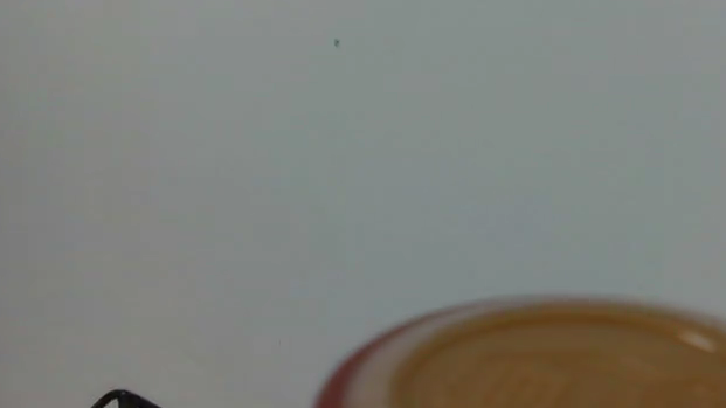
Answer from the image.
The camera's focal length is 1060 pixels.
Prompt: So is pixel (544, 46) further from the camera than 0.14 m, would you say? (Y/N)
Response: Y.

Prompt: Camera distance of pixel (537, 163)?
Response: 0.354 m.

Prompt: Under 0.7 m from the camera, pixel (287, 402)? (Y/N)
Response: Y.

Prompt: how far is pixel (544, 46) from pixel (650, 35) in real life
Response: 0.042 m.

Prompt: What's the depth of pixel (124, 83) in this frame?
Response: 0.534 m.

